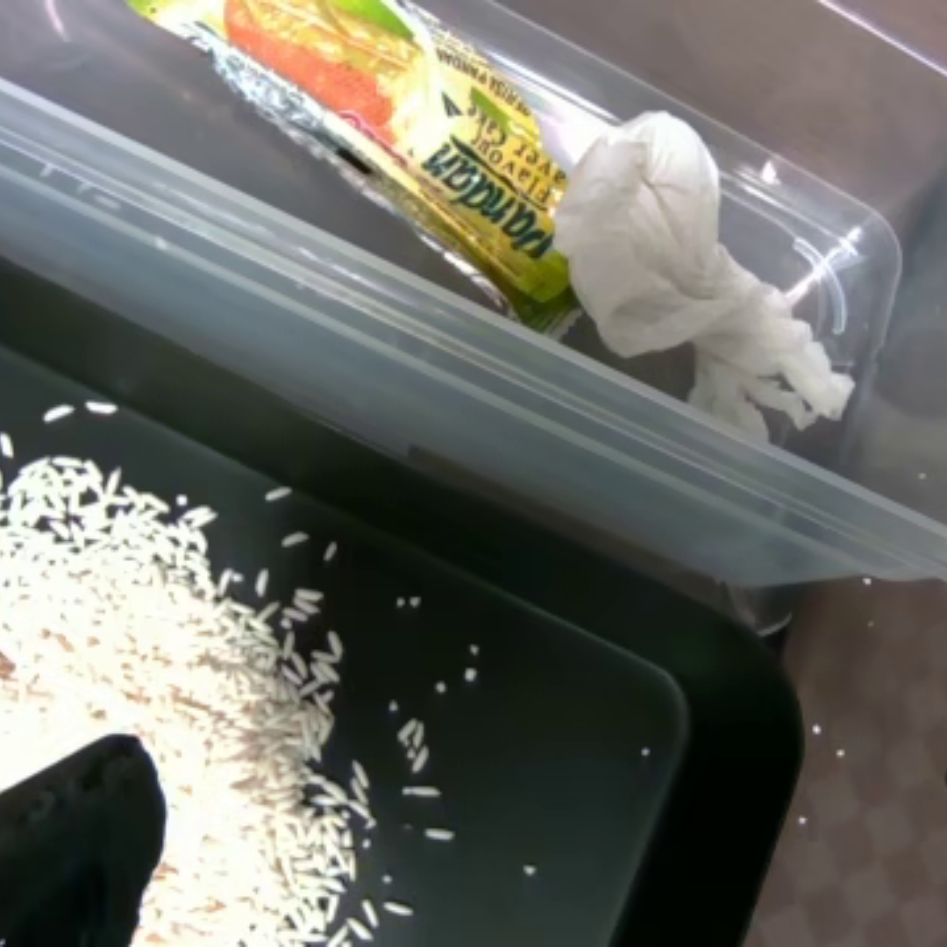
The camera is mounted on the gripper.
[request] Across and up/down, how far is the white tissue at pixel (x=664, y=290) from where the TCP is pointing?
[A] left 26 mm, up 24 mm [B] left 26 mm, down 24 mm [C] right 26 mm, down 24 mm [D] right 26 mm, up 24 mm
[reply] D
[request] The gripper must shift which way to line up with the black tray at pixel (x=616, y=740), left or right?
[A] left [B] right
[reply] B
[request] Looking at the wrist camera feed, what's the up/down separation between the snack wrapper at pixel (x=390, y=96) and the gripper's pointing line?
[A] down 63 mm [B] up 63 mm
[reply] B
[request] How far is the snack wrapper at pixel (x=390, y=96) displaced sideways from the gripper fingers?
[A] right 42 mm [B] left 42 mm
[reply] B
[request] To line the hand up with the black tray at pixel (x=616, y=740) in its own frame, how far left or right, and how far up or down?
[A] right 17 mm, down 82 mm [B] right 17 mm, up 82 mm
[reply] A
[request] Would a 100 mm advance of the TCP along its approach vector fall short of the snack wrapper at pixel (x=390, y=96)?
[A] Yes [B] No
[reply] A
